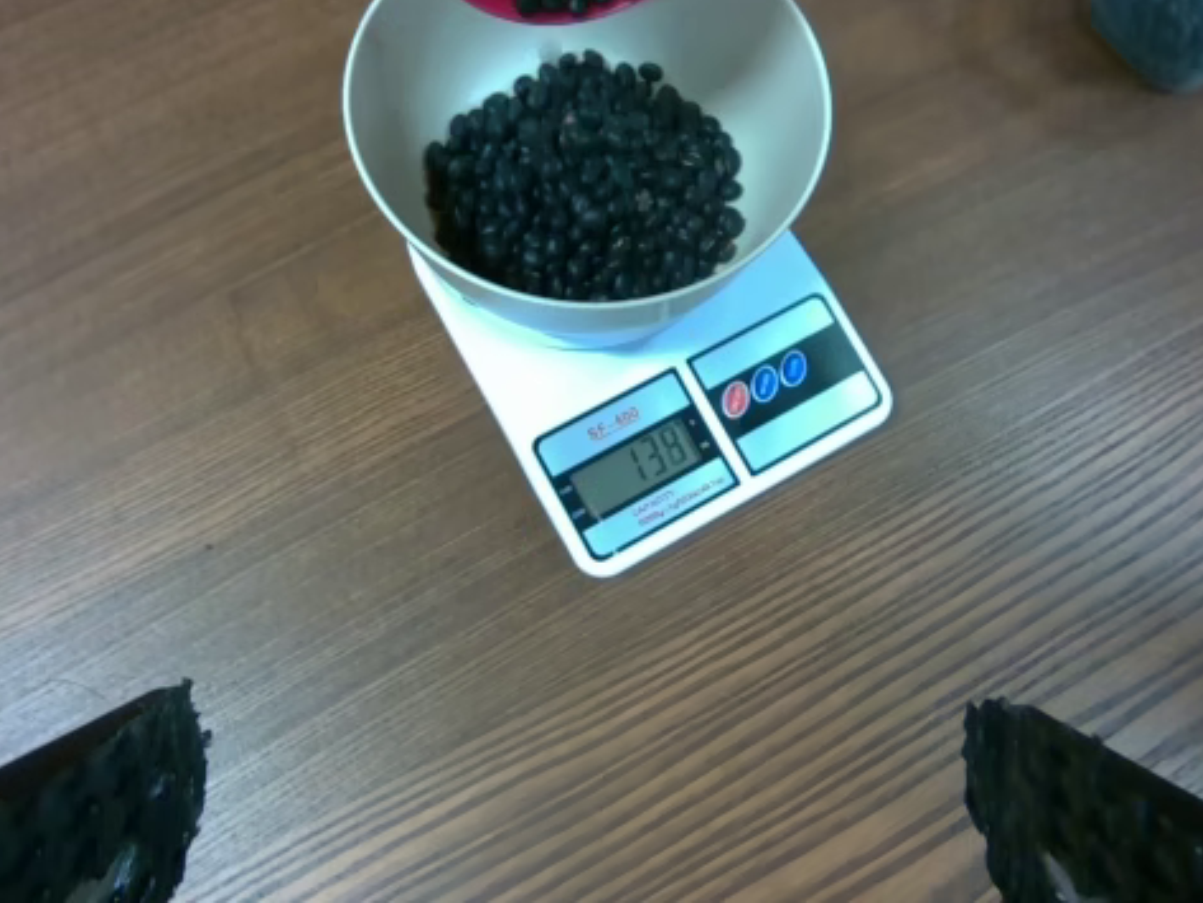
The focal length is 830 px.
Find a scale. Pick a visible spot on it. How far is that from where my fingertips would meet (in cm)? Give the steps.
Where the fingertips would meet: pixel (598, 740), depth ≈ 9.5 cm
Scale: pixel (662, 428), depth ≈ 33.5 cm
Forward = object depth − fingertip depth = 33.5 − 9.5 = 24.0 cm
Right of the fingertips ≈ 2.3 cm
Down from the fingertips ≈ -4.1 cm
Total distance = √(forward² + right² + down²) = √(24.0² + 2.3² + (-4.1)²) = 24.5 cm
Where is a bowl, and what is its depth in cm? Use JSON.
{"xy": [436, 54], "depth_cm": 31.7}
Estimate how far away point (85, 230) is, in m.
0.37
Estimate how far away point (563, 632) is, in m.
0.33
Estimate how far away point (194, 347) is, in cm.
35.5
